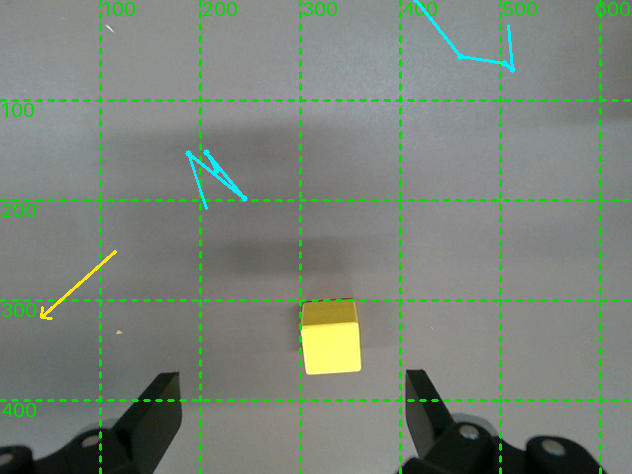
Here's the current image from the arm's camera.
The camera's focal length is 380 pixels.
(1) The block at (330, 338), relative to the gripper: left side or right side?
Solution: right
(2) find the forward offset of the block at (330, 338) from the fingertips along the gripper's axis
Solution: 16.2 centimeters
